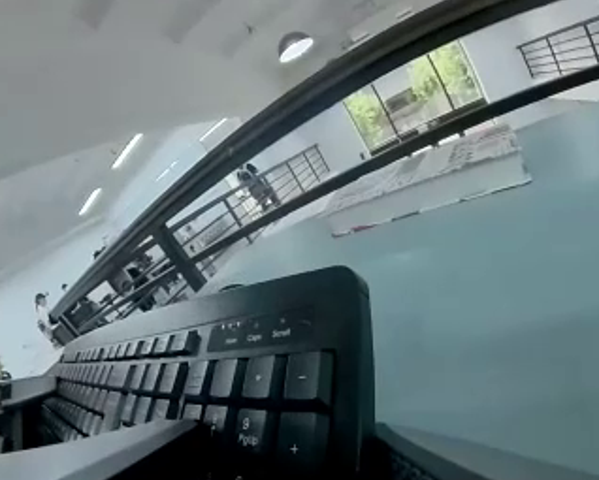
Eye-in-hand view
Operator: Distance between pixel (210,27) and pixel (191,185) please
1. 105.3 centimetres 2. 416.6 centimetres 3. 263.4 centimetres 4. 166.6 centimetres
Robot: 2. 416.6 centimetres
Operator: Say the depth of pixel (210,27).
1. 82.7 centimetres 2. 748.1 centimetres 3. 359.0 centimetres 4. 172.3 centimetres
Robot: 3. 359.0 centimetres
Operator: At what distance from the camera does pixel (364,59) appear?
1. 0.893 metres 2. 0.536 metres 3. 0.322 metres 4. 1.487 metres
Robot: 2. 0.536 metres
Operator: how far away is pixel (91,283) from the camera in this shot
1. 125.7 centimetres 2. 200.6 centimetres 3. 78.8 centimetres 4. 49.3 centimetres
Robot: 1. 125.7 centimetres
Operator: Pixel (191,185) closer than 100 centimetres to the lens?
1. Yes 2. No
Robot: 1. Yes
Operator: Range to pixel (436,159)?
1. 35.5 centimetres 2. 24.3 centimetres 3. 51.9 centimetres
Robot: 1. 35.5 centimetres
